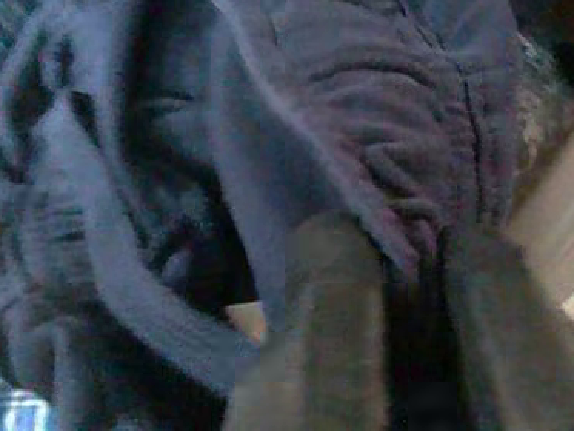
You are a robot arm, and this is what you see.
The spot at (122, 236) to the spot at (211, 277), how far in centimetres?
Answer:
2.1 cm.
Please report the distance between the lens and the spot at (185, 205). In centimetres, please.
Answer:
13.3 cm.
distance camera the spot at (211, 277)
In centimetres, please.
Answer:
12.7 cm.
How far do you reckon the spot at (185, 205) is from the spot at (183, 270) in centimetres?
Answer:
1.5 cm.
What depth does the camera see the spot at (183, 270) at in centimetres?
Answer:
12.6 cm.
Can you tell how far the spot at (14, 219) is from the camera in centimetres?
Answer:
16.0 cm.
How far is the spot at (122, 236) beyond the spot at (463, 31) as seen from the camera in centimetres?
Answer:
2.1 cm.
